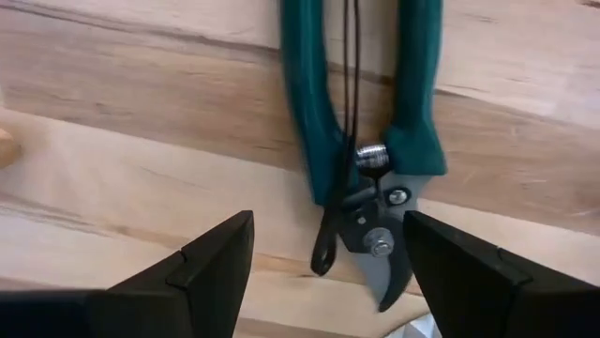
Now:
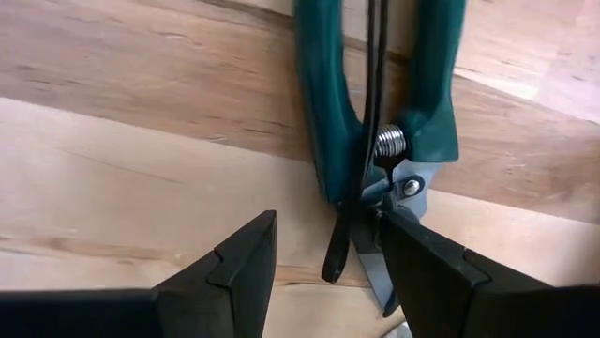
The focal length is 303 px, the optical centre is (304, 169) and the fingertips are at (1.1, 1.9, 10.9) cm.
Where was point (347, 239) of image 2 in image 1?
[334, 239]
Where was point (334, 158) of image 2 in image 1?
[318, 168]
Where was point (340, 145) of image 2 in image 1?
[323, 158]
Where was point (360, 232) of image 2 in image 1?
[349, 234]
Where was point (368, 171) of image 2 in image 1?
[350, 180]
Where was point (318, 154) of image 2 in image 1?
[306, 165]
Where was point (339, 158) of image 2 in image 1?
[323, 168]
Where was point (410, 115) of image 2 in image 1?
[392, 132]
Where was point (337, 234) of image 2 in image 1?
[323, 234]
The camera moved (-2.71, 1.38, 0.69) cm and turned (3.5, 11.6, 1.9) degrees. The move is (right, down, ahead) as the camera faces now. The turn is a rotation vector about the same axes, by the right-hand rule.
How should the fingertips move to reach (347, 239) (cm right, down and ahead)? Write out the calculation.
Match in image 1: (334, 239)
Lens distortion: small
Corrected for the turn = (334, 239) rotated by (-3.5, -11.6, -1.9) degrees = (275, 259)
Parallax in x = 275 - 347 = -72 px
Pixels from centre = 275 - 304 = -29 px
Depth = (focal length * move right - pixels from centre * move ahead) / parallax = (303 * (-2.71) - (-29) * 0.69) / (-72) = (-821.13 - (-20.01)) / (-72) = -801.12 / (-72) = 11.1 cm
Right of the camera = (x - centre x) * depth / focal length = (347 - 304) * 11.1 / 303 = 1.6 cm
Down from the camera = (y - centre y) * depth / focal length = (239 - 169) * 11.1 / 303 = 2.6 cm
From the fingertips = (right, down, depth) - fingertips = (1.6, 2.6, 11.1) - (1.1, 1.9, 10.9) = (0.5, 0.7, 0.2) cm
Between the fingers? yes
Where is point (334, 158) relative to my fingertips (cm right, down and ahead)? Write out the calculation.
Match in image 1: (318, 168)
Lens distortion: small
Corrected for the turn = (318, 168) rotated by (-3.5, -11.6, -1.9) degrees = (256, 187)
Parallax in x = 256 - 334 = -78 px
Pixels from centre = 256 - 304 = -48 px
Depth = (focal length * move right - pixels from centre * move ahead) / parallax = (303 * (-2.71) - (-48) * 0.69) / (-78) = (-821.13 - (-33.12)) / (-78) = -788.01 / (-78) = 10.1 cm
Right of the camera = (x - centre x) * depth / focal length = (334 - 304) * 10.1 / 303 = 1.0 cm
Down from the camera = (y - centre y) * depth / focal length = (158 - 169) * 10.1 / 303 = -0.4 cm
From the fingertips = (right, down, depth) - fingertips = (1.0, -0.4, 10.1) - (1.1, 1.9, 10.9) = (-0.1, -2.3, -0.8) cm
Between the fingers? no
